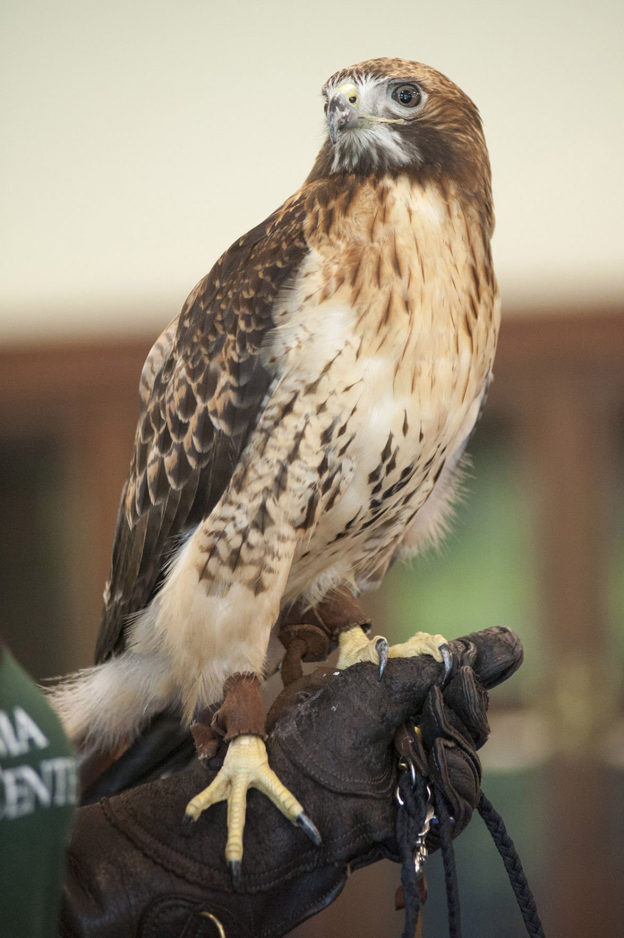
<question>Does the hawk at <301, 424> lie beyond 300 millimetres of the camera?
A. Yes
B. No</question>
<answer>A. Yes</answer>
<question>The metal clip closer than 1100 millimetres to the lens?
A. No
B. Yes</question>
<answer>B. Yes</answer>
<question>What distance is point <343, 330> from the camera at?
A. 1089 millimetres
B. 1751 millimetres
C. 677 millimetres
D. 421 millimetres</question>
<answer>C. 677 millimetres</answer>
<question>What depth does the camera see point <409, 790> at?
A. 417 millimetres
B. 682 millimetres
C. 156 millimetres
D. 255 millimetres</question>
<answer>B. 682 millimetres</answer>
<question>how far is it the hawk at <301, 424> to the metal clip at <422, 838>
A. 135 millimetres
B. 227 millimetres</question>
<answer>B. 227 millimetres</answer>
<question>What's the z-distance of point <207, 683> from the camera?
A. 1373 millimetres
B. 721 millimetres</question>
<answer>B. 721 millimetres</answer>
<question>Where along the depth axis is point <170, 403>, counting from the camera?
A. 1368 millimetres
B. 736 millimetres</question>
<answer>B. 736 millimetres</answer>
